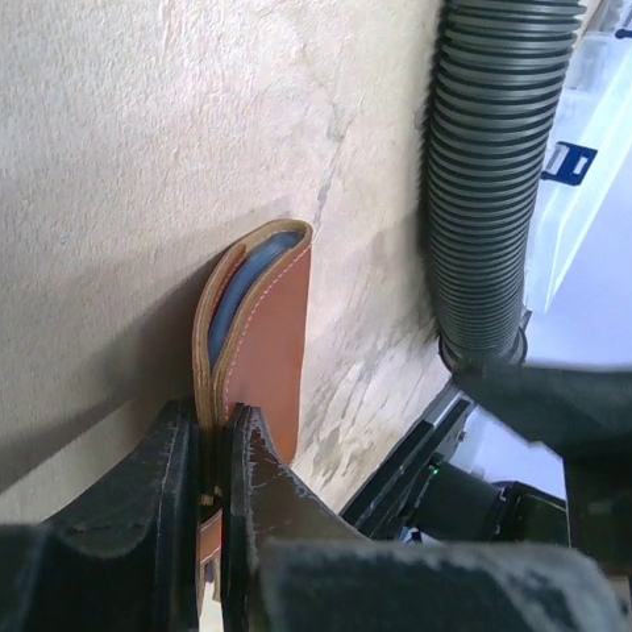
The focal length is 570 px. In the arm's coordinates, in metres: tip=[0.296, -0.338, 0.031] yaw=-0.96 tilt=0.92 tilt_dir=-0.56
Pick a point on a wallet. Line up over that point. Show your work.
Wallet: at (249, 321)
Where the gripper would land: (160, 382)
Gap right in the image ≈ 0.015 m
Gap up in the image ≈ 0.020 m
Image right, in the arm's axes = (cos(yaw), sin(yaw)) = (cos(-0.96), sin(-0.96)) = (0.574, -0.819)
Image up, in the arm's axes = (-sin(yaw), cos(yaw)) = (0.819, 0.574)
Move = gap right × image right + gap up × image up = 0.015 × (0.574, -0.819) + 0.020 × (0.819, 0.574) = (0.025, -0.001) m
New position = tip + move = (0.296, -0.338) + (0.025, -0.001) = (0.321, -0.339) m
Length of the move = √(0.025² + (-0.001)²) = 0.025 m
Lined up before moving (within 0.02 m)? 0.025 ≥ 0.02, so no
